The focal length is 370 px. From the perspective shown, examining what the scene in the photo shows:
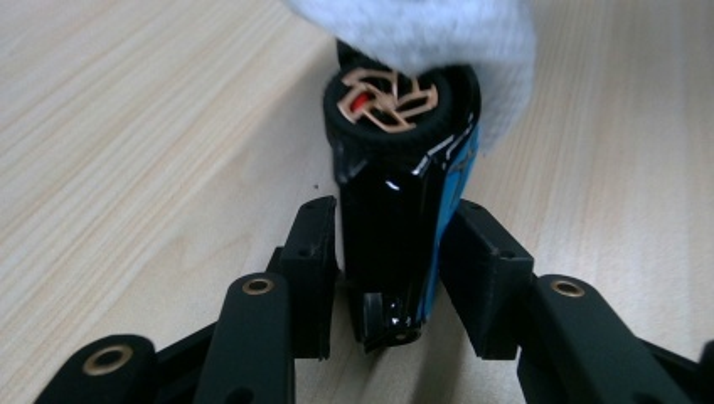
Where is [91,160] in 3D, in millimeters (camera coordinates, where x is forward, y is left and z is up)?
(149, 109, 17)

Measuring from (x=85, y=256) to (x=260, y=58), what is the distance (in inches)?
4.46

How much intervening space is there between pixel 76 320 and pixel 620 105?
20.7 cm

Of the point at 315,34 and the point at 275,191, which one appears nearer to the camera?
the point at 275,191

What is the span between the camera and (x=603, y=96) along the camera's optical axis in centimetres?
14.6

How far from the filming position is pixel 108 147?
15.2cm

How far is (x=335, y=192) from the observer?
13.1 centimetres

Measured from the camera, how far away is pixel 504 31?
0.200 ft

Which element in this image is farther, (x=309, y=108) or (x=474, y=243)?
(x=309, y=108)

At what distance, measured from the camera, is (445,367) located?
3.83 inches

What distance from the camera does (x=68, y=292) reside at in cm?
11.8

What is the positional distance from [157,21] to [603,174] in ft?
0.76

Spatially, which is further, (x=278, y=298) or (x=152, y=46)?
(x=152, y=46)

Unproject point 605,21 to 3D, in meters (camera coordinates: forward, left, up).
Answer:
(0.172, -0.118, 0.086)

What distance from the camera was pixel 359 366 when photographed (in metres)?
0.10

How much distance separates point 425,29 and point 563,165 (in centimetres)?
9.7

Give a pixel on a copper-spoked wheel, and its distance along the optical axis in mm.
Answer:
(388,100), 54 mm

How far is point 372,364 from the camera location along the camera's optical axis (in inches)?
3.90
